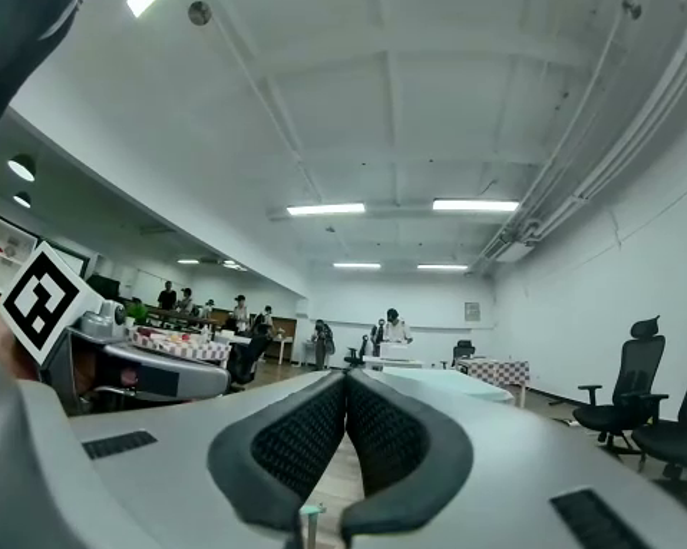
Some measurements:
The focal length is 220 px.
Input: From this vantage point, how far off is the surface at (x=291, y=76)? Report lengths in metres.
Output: About 1.950 m
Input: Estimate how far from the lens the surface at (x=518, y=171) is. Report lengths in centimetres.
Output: About 265.6 cm
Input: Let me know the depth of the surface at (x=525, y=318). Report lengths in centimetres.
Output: About 378.4 cm
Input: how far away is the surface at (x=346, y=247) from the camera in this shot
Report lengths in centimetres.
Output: About 554.0 cm
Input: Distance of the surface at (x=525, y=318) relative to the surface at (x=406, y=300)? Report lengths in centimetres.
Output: About 309.3 cm
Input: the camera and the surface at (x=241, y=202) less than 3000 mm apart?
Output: No
